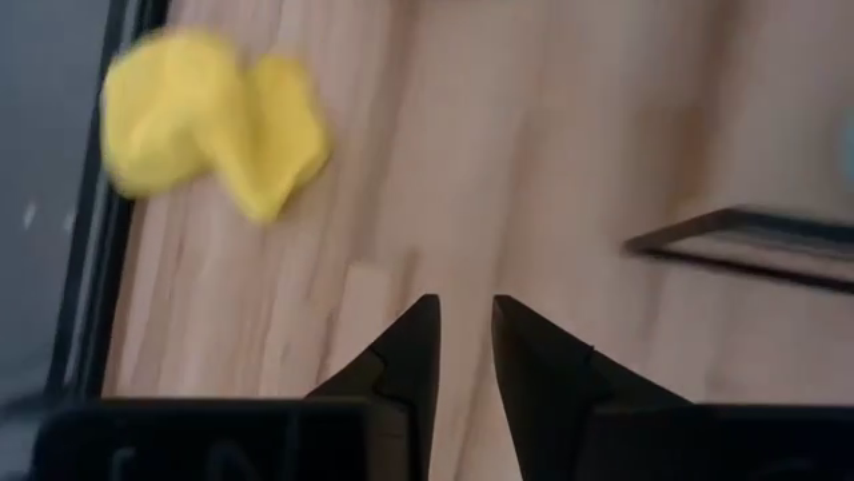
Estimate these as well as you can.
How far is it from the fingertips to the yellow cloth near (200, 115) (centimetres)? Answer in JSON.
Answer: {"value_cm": 36.1}
